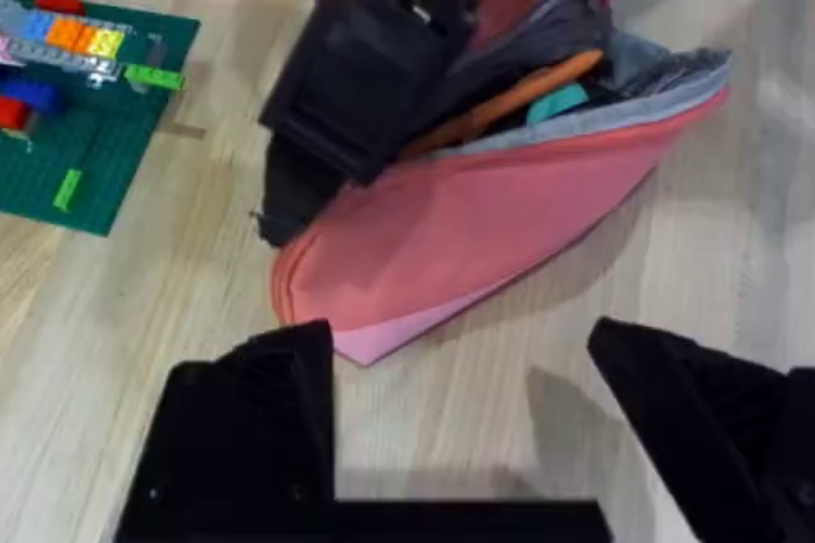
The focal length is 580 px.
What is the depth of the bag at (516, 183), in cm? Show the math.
Real span ≈ 22.0 cm
Edges: (280, 320), (729, 60)
Apparent span = √((729 - 280)² + (320 - 60)²) = 519 px
Distance from the camera = focal length · real span / apparent span = 580 · 22.0 / 519 = 24.6 cm
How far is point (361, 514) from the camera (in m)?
0.105
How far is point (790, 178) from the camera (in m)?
0.311
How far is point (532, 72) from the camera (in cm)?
32.0
